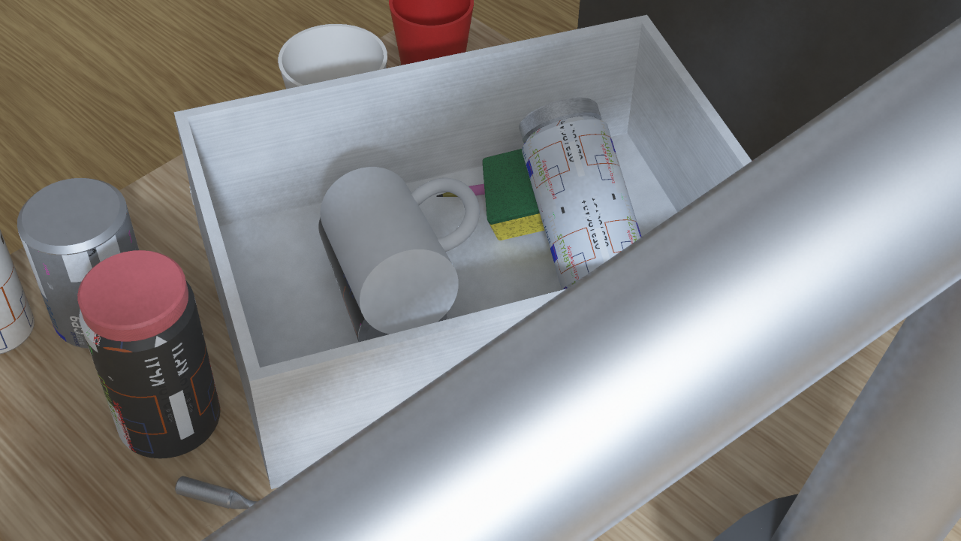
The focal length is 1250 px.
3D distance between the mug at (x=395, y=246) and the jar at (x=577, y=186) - 17.0 cm.
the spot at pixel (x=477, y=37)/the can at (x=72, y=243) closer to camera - The can at (x=72, y=243).
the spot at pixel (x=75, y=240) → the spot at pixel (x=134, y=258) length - 7.8 cm.
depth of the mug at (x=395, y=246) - 78.7 cm.
